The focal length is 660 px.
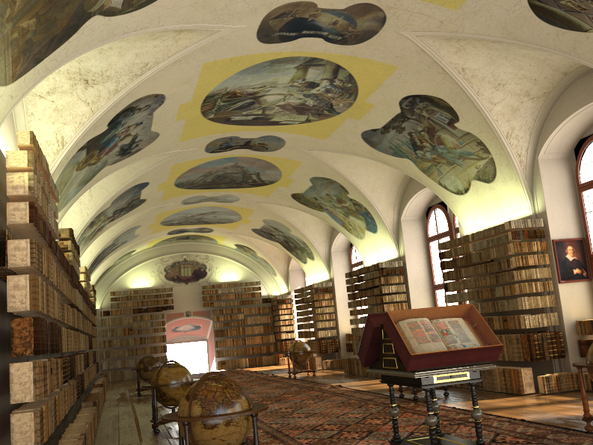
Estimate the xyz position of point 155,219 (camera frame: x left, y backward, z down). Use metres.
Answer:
(6.22, -29.19, -0.13)

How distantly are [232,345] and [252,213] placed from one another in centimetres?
1068

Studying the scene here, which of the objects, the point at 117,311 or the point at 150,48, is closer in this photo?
the point at 150,48

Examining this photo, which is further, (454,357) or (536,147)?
(536,147)

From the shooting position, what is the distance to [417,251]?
900 inches

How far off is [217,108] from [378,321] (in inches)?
349

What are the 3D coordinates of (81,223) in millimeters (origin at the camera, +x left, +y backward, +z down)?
(6521, -20076, 44)

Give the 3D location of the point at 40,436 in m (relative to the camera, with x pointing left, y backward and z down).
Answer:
(3.23, -8.40, 2.70)

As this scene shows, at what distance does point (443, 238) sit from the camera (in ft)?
71.6

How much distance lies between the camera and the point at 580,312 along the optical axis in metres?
15.0

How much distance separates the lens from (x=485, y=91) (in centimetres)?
1436

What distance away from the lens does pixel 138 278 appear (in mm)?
37664

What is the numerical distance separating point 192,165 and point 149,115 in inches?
266

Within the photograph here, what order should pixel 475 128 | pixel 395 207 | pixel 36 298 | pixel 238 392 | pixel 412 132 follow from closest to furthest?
pixel 238 392 < pixel 36 298 < pixel 475 128 < pixel 412 132 < pixel 395 207

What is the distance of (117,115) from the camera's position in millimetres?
13362

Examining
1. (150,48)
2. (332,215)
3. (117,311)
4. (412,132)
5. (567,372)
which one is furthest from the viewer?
(117,311)

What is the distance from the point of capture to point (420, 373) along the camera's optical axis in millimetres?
8050

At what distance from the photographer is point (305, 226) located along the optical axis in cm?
2959

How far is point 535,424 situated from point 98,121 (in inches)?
372

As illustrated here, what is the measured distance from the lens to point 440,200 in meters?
22.0

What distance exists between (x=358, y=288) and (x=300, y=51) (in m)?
12.5

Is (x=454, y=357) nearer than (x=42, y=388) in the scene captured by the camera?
Yes

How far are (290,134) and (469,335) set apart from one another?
38.5ft
